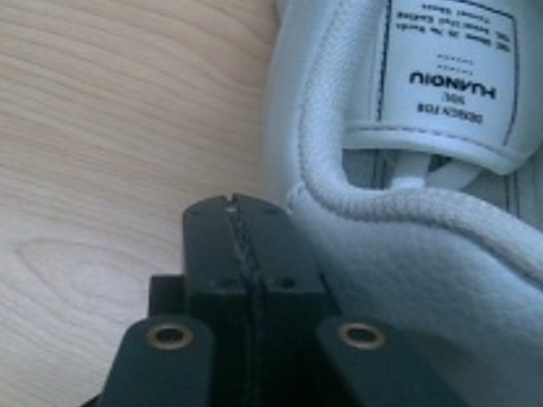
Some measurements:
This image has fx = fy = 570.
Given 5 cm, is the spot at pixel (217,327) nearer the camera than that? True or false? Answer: false
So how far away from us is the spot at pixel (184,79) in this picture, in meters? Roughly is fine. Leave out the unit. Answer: 0.22
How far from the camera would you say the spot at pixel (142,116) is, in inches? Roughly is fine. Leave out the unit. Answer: 8
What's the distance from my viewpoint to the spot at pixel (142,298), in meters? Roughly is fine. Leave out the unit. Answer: 0.17
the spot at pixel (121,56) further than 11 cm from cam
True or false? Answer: true
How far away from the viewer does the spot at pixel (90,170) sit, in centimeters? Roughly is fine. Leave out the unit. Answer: 19
